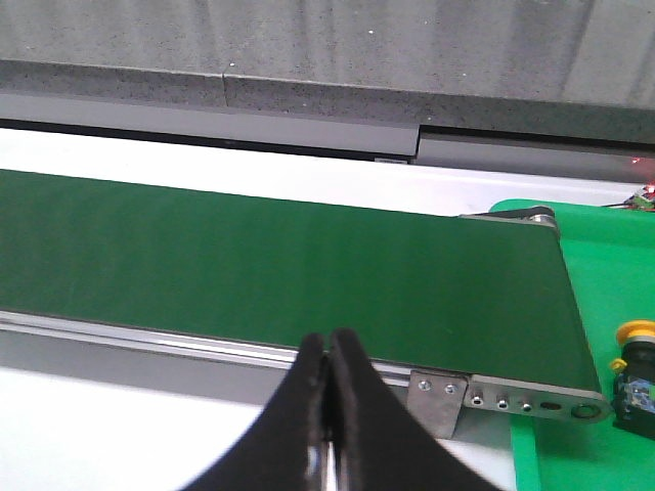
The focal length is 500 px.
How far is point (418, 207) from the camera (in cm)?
53.0
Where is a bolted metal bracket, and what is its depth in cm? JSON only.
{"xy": [435, 394], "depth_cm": 31.2}
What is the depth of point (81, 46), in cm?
59.1
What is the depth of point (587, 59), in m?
0.589
